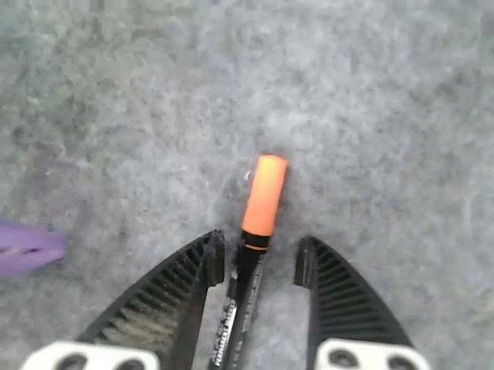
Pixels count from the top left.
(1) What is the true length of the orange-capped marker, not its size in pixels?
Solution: 0.027 metres
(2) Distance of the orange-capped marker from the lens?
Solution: 0.114 metres
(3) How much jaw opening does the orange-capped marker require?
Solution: 0.010 metres
